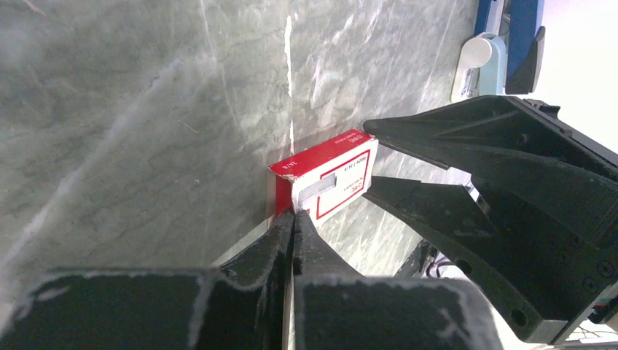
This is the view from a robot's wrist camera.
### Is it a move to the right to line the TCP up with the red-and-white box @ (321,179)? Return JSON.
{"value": true}

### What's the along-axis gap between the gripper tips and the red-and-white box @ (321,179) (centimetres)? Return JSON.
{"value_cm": 1.2}

